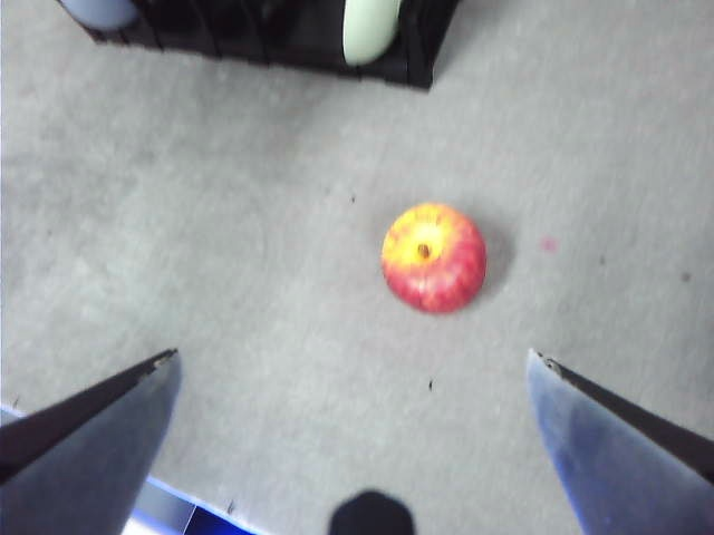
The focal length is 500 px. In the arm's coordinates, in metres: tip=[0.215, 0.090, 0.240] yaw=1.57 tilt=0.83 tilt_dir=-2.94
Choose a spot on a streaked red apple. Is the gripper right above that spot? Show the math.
Streaked red apple: at (435, 258)
Going straight down, the gripper lands at: (437, 448)
Offset right in the picture: about 0.010 m
Offset up in the picture: about 0.111 m
Picture right, in the arm's axes = (cos(yaw), sin(yaw)) = (cos(1.57), sin(1.57)) = (0.001, 1.000)
Picture up, in the arm's axes = (-sin(yaw), cos(yaw)) = (-1.000, 0.001)
Move = offset right * picture right + offset up * picture up = 0.010 * (0.001, 1.000) + 0.111 * (-1.000, 0.001) = (-0.111, 0.010) m
New position = tip + move = (0.215, 0.090) + (-0.111, 0.010) = (0.104, 0.100) m
Distance to move = sqrt((-0.111)^2 + 0.010^2) = 0.111 m
Lined up (within 0.02 m)? 0.111 >= 0.02, so no
